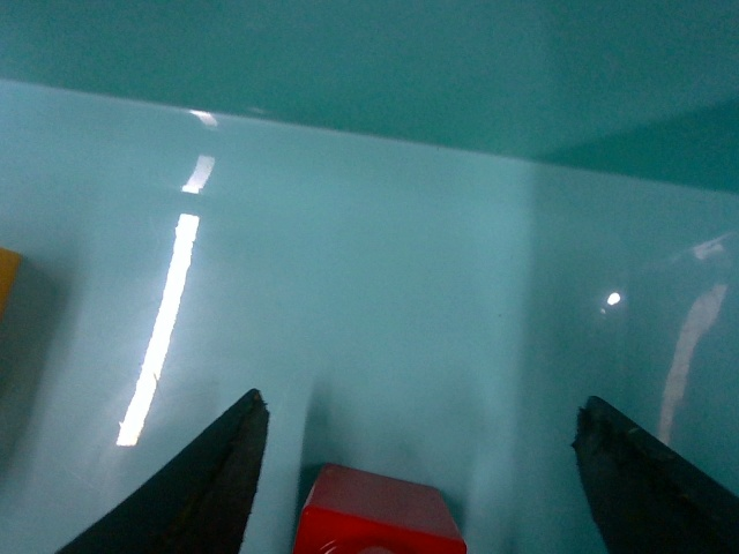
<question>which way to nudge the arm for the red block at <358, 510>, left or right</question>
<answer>Left</answer>
